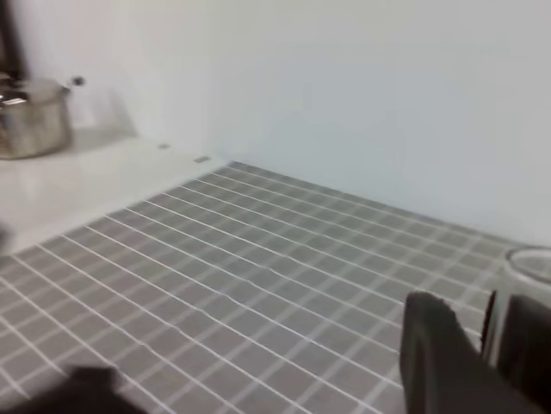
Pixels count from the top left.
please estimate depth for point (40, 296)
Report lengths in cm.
65.4
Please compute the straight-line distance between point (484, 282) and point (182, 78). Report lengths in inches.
28.7
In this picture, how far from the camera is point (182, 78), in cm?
108.7
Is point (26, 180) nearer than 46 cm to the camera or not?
no
